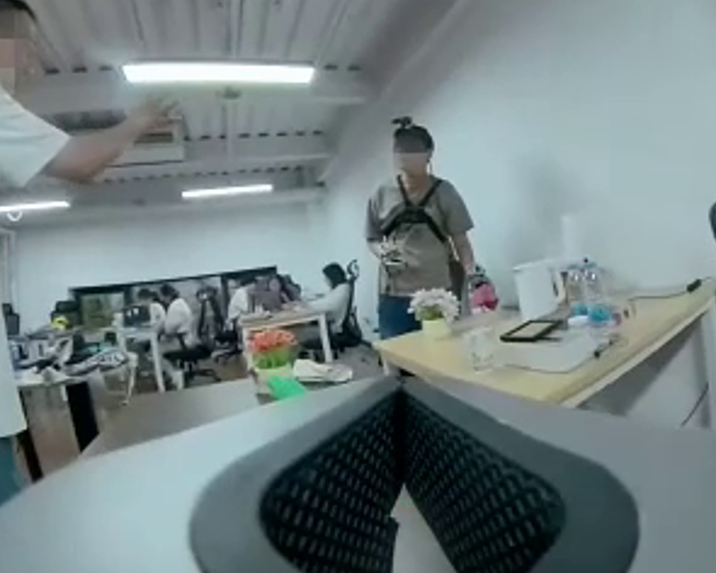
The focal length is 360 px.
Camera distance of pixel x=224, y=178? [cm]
505.1 centimetres.

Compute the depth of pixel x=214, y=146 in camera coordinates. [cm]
455.3 centimetres.

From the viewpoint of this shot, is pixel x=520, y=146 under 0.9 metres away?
No.

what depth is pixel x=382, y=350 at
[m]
1.558 metres.

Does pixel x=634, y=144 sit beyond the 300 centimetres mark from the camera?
No.

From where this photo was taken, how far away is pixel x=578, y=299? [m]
0.963 metres.

